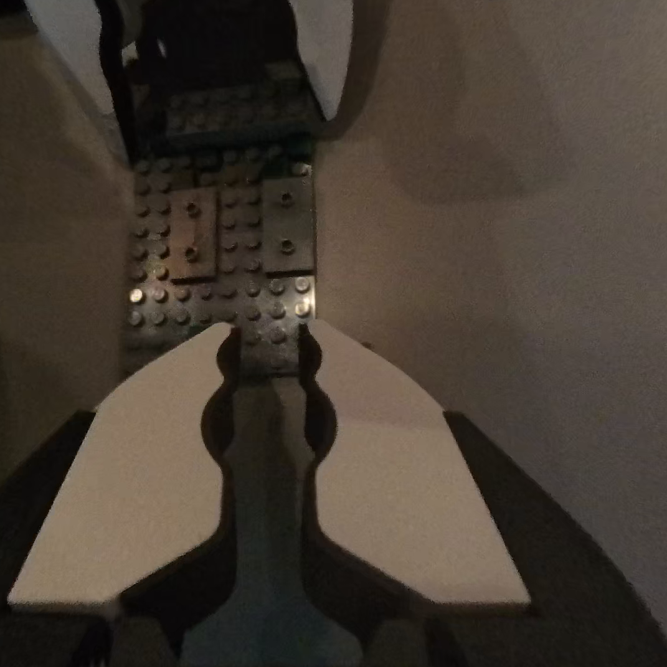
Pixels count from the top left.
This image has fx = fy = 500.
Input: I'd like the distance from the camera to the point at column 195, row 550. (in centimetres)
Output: approx. 6.5 cm
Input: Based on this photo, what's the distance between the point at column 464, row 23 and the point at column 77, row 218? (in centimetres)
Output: approx. 15.2 cm
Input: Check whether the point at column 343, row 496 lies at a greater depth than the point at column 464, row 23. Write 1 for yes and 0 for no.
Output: 0
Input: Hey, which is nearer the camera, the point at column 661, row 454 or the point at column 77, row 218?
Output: the point at column 661, row 454
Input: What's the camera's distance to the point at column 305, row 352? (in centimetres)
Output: approx. 11.9 cm
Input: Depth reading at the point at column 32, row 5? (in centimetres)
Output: approx. 14.7 cm
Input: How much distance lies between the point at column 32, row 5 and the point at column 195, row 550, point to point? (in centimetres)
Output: approx. 16.9 cm
